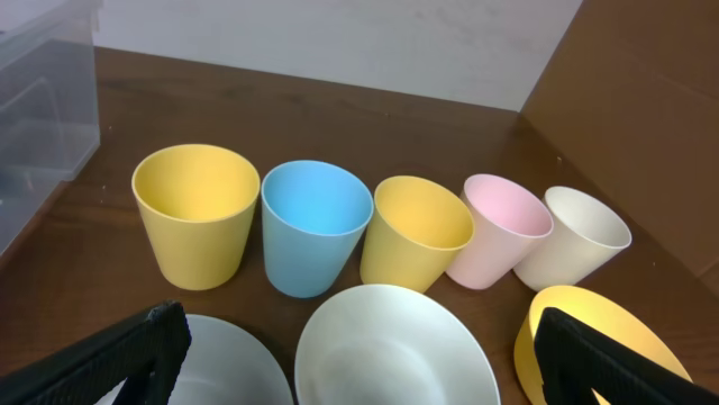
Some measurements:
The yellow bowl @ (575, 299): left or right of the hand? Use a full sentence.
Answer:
Relative to the end effector, the yellow bowl @ (575, 299) falls on the right.
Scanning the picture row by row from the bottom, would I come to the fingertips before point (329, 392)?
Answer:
No.
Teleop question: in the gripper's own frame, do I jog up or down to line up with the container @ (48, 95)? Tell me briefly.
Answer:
It's up in the gripper's frame.
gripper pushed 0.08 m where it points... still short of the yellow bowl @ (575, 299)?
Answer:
Yes.
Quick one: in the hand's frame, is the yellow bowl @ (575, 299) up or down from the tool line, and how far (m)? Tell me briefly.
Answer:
Move 0.121 m down.
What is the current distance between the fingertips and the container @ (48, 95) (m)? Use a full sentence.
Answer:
The Euclidean distance from the gripper fingertips to the container @ (48, 95) is 0.284 m.
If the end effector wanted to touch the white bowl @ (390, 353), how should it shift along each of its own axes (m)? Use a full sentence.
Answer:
To bring the fingertips to the white bowl @ (390, 353), the gripper must move 0.023 m right, 0.132 m down and 0.116 m forward.
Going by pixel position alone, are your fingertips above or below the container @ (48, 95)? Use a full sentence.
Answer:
The fingertips appear below the container @ (48, 95) in the photo.
